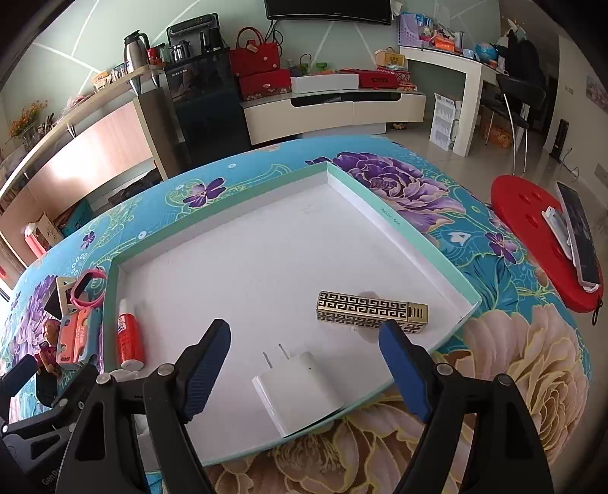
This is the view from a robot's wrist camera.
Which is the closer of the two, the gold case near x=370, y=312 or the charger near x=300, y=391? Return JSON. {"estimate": "charger"}
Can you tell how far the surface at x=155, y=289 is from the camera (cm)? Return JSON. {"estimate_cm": 20.8}
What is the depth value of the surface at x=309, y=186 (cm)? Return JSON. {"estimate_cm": 27.8}
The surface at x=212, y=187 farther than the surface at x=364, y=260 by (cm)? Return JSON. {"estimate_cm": 10.6}
